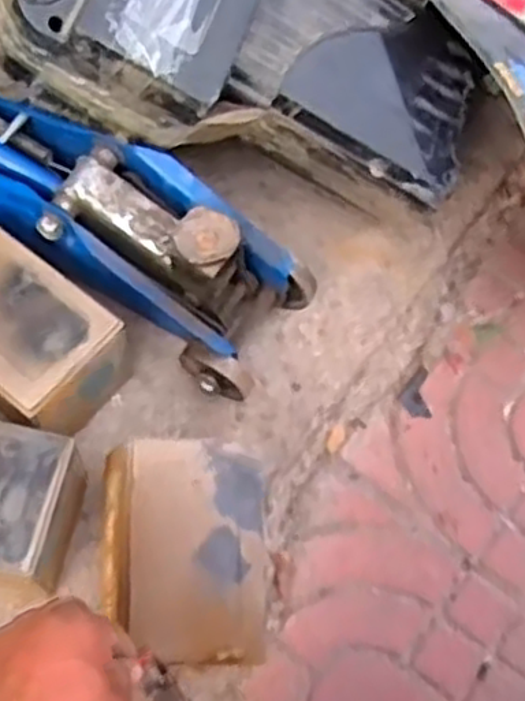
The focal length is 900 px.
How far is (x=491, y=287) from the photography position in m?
0.85

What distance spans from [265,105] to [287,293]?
15.3 cm

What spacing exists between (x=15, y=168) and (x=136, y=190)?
0.10 m

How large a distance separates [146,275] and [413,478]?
11.36 inches

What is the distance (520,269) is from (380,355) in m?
0.17

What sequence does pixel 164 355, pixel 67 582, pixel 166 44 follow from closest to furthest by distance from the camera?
pixel 166 44 → pixel 67 582 → pixel 164 355

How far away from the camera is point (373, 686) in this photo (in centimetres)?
69.8

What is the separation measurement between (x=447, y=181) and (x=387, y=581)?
13.06 inches

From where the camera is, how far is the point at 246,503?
0.62 metres

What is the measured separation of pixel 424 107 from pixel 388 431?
10.80 inches

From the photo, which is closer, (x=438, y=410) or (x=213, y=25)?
(x=213, y=25)

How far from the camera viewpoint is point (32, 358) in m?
0.65

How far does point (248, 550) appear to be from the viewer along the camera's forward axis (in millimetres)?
616

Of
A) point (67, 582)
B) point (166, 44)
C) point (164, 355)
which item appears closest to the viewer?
point (166, 44)

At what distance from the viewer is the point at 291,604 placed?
732 millimetres

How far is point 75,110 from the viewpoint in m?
0.69

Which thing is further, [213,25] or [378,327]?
[378,327]

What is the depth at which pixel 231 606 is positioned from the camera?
602 mm

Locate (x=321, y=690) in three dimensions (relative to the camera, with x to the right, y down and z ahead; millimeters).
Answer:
(45, 261, 697)

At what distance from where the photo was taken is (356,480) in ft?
2.53

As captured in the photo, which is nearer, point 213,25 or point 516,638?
point 213,25

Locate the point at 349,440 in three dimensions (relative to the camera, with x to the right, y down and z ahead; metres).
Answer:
(0.075, 0.078, 0.783)

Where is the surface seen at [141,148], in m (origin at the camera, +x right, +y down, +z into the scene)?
(-0.095, -0.158, 0.696)
